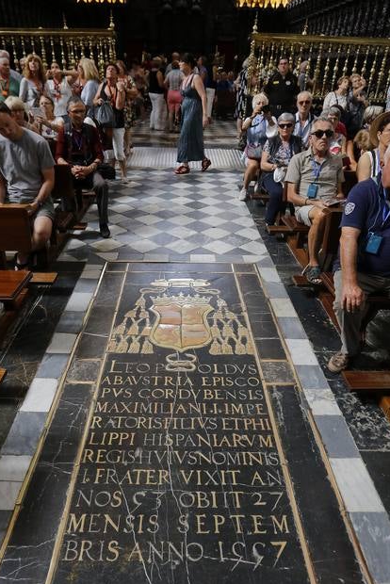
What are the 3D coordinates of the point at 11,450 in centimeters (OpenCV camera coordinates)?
(-100, 87, 229)

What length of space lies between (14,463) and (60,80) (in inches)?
283

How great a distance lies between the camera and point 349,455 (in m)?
2.34

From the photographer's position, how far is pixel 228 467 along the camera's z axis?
7.31 feet

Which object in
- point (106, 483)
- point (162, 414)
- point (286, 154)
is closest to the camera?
point (106, 483)

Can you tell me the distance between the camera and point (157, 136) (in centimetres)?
1107

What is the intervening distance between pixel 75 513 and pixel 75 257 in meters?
3.03

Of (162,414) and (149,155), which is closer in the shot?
(162,414)

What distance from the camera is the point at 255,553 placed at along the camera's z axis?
1.83 metres

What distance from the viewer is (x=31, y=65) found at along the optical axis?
6377 millimetres

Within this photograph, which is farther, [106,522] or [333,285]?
[333,285]

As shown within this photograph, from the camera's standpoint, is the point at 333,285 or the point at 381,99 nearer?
the point at 333,285

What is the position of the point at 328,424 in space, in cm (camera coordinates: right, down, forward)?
(79, 79, 254)

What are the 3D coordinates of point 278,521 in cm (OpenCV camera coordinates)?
(39, 107, 197)

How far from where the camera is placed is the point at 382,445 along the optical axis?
7.97ft

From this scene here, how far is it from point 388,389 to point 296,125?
3.80 metres

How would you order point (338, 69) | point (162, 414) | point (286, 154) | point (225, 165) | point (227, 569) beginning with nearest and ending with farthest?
1. point (227, 569)
2. point (162, 414)
3. point (286, 154)
4. point (225, 165)
5. point (338, 69)

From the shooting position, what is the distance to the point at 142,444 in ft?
7.70

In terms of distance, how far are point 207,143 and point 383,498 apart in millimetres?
9540

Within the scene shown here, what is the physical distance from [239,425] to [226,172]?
20.9ft

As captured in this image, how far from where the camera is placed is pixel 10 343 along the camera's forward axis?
3162 millimetres

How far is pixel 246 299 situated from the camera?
152 inches

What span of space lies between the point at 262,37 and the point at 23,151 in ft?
21.2
